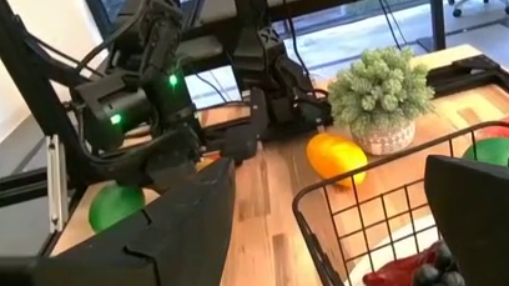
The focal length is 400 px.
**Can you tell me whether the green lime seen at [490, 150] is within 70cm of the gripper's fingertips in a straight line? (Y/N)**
Y

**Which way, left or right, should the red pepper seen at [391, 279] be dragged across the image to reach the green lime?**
right

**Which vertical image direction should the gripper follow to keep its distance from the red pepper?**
up

